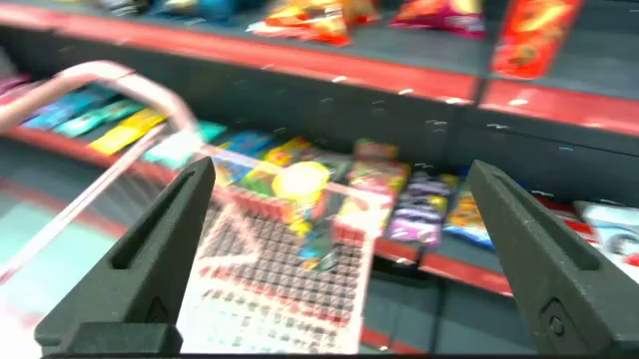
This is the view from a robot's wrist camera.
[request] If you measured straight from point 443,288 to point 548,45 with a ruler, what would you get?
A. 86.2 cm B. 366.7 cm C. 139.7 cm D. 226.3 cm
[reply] A
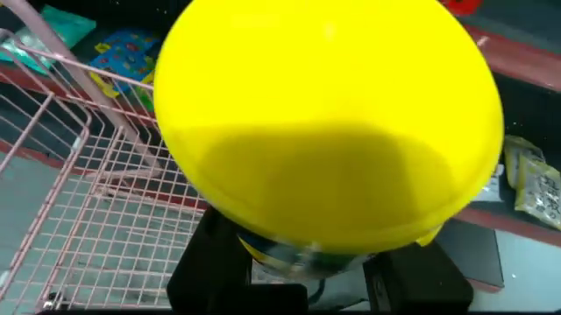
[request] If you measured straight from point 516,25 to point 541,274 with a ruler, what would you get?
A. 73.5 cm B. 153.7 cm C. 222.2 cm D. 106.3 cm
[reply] B
